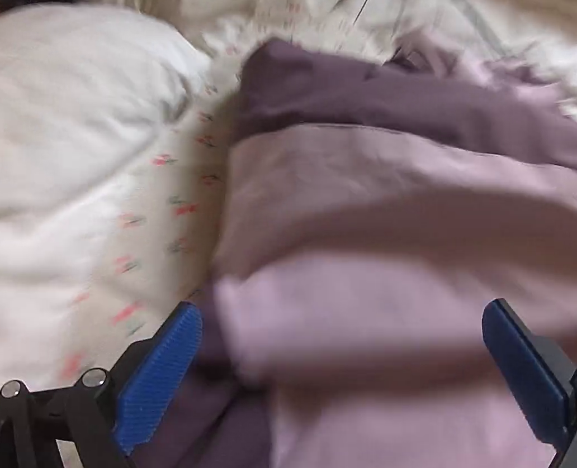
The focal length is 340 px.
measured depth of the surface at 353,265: 16.3 centimeters
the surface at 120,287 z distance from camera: 18.1 centimeters
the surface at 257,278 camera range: 16.2 centimeters
